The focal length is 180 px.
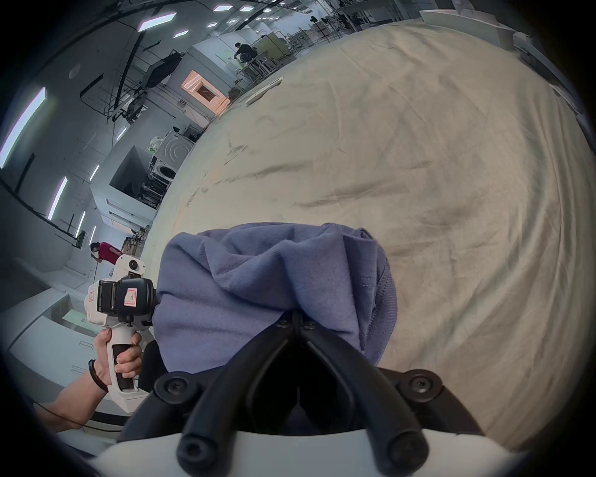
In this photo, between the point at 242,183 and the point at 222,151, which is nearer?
the point at 242,183

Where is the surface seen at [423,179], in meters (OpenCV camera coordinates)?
(0.082, -0.039, 0.092)

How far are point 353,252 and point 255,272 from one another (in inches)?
2.23

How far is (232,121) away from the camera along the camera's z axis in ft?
1.630

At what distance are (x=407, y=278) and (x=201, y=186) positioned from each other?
0.418m

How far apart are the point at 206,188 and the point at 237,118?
324 millimetres

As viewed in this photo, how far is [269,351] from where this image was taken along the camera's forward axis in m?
0.065

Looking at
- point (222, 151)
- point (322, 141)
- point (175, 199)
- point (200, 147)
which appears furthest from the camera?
point (200, 147)

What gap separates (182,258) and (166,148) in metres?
2.950

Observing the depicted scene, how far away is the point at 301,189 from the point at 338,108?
12.3 cm

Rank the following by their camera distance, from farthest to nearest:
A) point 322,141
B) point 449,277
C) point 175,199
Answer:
point 175,199 > point 322,141 > point 449,277

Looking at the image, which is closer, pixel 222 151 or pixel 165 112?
pixel 222 151

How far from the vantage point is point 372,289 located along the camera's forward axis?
3.39 inches

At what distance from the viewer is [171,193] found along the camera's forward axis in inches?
29.55

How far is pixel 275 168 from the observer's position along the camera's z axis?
0.631ft

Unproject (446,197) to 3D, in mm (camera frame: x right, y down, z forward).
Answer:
(89, -25, 79)

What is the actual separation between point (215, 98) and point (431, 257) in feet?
26.686

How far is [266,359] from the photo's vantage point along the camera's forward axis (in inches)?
2.39

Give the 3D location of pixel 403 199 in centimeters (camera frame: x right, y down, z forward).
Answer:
(6.7, -2.5, 9.7)

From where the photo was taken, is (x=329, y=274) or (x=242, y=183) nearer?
(x=329, y=274)

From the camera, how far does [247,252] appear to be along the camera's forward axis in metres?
0.126

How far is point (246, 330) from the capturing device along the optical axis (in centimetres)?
11.0

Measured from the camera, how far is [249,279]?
0.102 m
